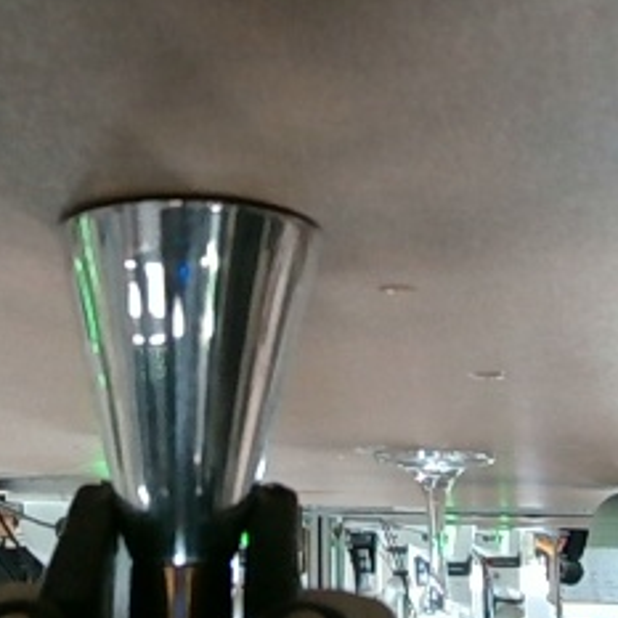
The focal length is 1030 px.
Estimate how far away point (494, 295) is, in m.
0.197
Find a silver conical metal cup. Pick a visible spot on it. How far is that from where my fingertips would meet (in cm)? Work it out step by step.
Where the fingertips would meet: pixel (182, 585), depth ~ 16.4 cm
Silver conical metal cup: pixel (189, 285), depth ~ 14.2 cm
Ahead = object depth - fingertip depth = 14.2 - 16.4 = -2.2 cm
Right of the fingertips ~ 0.2 cm
Down from the fingertips ~ -5.0 cm
Distance = sqrt(ahead**2 + right**2 + down**2) = sqrt((-2.2)**2 + 0.2**2 + (-5.0)**2) = 5.5 cm
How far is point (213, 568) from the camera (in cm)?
14.4
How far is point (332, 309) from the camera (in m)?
0.213
